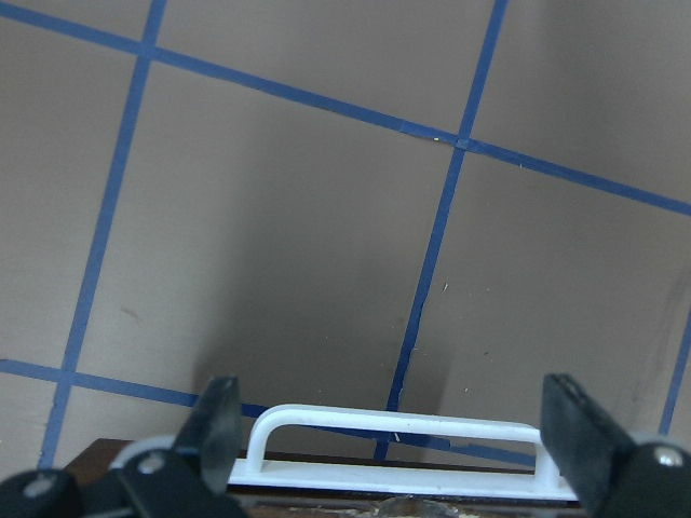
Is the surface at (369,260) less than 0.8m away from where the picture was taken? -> yes
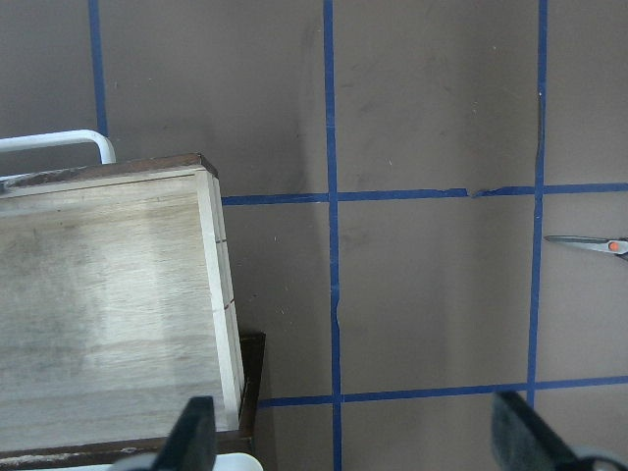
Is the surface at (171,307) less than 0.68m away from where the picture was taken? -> yes
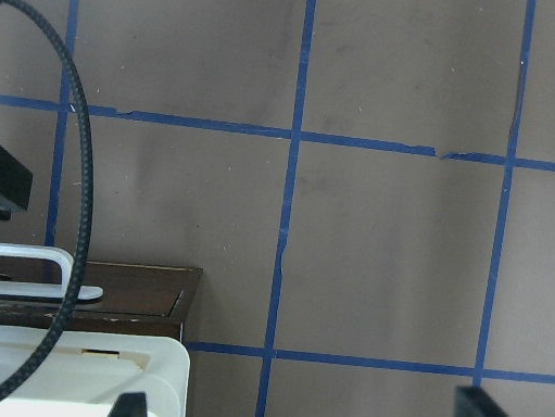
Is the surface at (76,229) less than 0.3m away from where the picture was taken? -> no
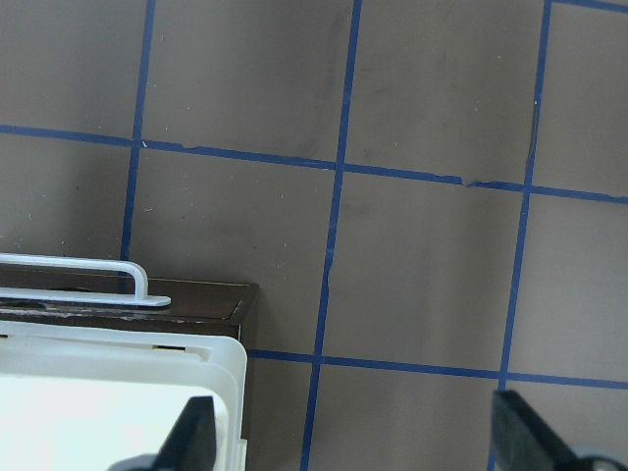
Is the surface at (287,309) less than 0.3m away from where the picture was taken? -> no
